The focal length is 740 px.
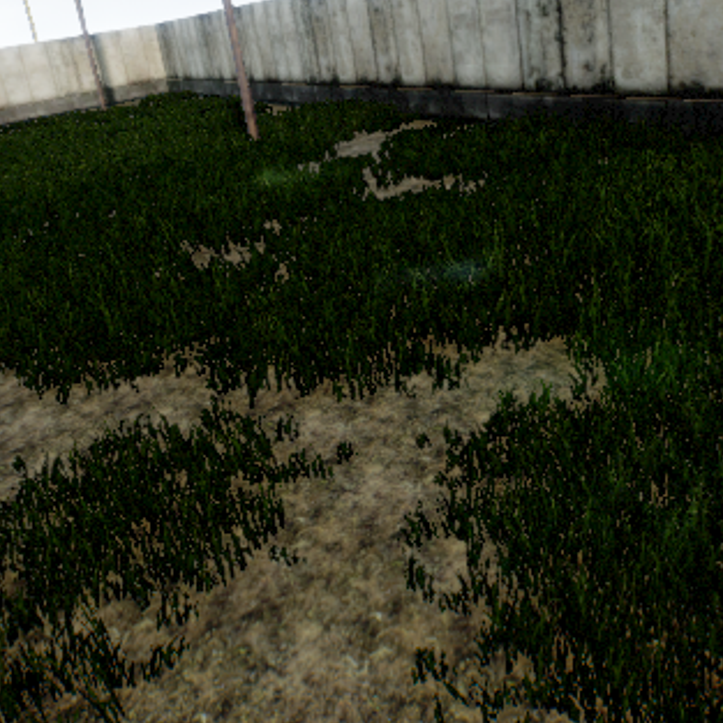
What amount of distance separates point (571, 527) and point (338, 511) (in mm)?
1623

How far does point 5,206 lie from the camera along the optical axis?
15.3 metres

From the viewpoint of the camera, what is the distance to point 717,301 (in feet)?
21.2

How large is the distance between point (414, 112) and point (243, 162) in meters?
6.18

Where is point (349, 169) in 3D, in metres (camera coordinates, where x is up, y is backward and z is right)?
(3.67, -13.64, -0.22)

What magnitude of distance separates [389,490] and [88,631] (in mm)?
1997

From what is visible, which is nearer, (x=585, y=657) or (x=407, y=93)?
(x=585, y=657)

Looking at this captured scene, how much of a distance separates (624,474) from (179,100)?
3196cm

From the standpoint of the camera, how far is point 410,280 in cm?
812

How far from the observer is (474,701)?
3.85 m

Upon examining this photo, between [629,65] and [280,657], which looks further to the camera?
[629,65]

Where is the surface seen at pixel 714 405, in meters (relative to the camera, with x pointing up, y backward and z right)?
(-0.25, -5.09, 2.35)

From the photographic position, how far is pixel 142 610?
4.69 m

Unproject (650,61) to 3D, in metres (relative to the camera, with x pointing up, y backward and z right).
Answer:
(5.18, -12.05, 5.00)

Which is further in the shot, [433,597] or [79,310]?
[79,310]

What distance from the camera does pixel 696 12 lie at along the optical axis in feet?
35.9

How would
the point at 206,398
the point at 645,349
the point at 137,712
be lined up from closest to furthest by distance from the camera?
1. the point at 137,712
2. the point at 645,349
3. the point at 206,398

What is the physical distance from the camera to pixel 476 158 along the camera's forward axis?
40.2 feet

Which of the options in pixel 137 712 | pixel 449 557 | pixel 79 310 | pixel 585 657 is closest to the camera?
pixel 585 657

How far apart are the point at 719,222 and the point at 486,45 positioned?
31.0 feet

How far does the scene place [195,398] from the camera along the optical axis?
6.91m

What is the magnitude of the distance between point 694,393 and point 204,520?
3.46m

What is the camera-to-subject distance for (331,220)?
1083cm
